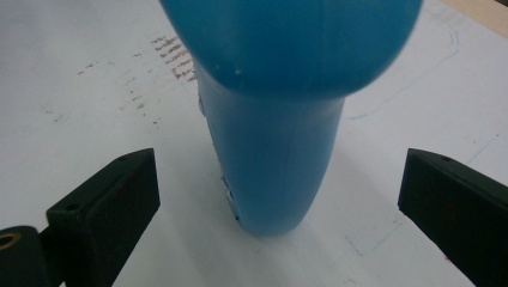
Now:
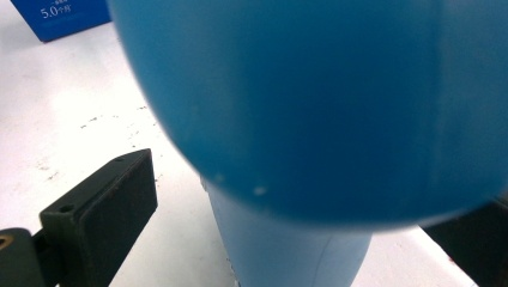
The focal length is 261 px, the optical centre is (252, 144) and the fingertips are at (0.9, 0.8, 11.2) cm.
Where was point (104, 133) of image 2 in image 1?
[102, 79]
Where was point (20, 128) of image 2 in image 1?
[18, 74]
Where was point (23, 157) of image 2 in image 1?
[26, 101]
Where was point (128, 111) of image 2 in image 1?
[124, 58]
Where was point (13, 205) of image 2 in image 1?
[24, 143]
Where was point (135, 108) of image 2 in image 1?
[130, 55]
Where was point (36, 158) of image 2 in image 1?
[39, 102]
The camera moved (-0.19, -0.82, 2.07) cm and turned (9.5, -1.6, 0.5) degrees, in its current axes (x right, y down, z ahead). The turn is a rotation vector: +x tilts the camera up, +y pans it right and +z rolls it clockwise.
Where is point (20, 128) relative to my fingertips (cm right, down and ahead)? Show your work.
Match in image 1: (18, 74)
Lens distortion: small
Without the rotation = (18, 74) rotated by (-9.5, 1.6, -0.5) degrees = (37, 122)
Disparity in x = 37 - 20 = 17 px
Pixels from centre = 37 - 252 = -215 px
Depth = (focal length × move right - pixels from centre × move ahead) / disparity = (261 × (-0.19) - (-215) × 2.07) / 17 = (-49.59 - (-445.05)) / 17 = 395.46 / 17 = 23.3 cm
Right of the camera ≈ -21.0 cm
Down from the camera ≈ -1.4 cm
Offset = (right, down, depth) - fingertips = (-21.0, -1.4, 23.3) - (0.9, 0.8, 11.2) = (-21.9, -2.2, 12.1) cm
Is that point where the fingertips would close? no
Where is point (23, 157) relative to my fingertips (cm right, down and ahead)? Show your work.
Match in image 1: (26, 101)
Lens distortion: small
Without the rotation = (26, 101) rotated by (-9.5, 1.6, -0.5) degrees = (41, 147)
Disparity in x = 41 - 23 = 18 px
Pixels from centre = 41 - 252 = -211 px
Depth = (focal length × move right - pixels from centre × move ahead) / disparity = (261 × (-0.19) - (-211) × 2.07) / 18 = (-49.59 - (-436.77)) / 18 = 387.18 / 18 = 21.5 cm
Right of the camera ≈ -19.1 cm
Down from the camera ≈ 1.1 cm
Offset = (right, down, depth) - fingertips = (-19.1, 1.1, 21.5) - (0.9, 0.8, 11.2) = (-20.0, 0.3, 10.3) cm
Is that point where the fingertips would close? no
